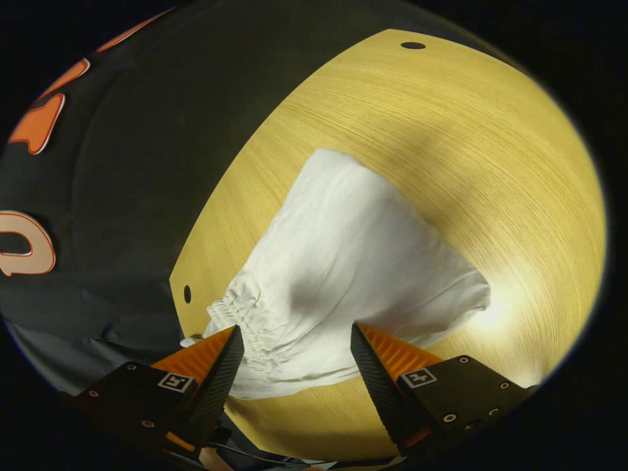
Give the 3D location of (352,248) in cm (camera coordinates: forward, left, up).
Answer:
(16.6, -3.1, -1.1)

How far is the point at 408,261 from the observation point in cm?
14.3

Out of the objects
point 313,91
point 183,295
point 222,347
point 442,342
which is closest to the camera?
point 222,347

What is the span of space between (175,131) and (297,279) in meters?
0.343

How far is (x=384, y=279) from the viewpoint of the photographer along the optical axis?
0.146m

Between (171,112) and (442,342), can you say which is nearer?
(442,342)

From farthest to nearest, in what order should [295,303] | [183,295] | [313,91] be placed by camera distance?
[183,295], [313,91], [295,303]

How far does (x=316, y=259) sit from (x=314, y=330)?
0.074m

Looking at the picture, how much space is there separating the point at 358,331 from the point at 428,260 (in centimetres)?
7.8

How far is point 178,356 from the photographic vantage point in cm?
8.0

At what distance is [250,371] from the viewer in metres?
0.223

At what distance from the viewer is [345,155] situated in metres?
0.205

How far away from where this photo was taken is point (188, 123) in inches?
10.46

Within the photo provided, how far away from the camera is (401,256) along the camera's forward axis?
0.478 feet

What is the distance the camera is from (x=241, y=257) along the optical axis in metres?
0.341

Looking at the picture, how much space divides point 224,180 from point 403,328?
0.450m

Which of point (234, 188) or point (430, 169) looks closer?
point (430, 169)

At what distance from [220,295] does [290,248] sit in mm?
239

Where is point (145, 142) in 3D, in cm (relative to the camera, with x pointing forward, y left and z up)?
(23.1, 27.6, 18.3)

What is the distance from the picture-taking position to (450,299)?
123mm

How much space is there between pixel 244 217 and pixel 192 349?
0.956 ft

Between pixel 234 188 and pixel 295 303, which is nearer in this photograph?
pixel 295 303

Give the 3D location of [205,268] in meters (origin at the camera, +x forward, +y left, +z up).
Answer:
(0.411, 0.237, -0.083)
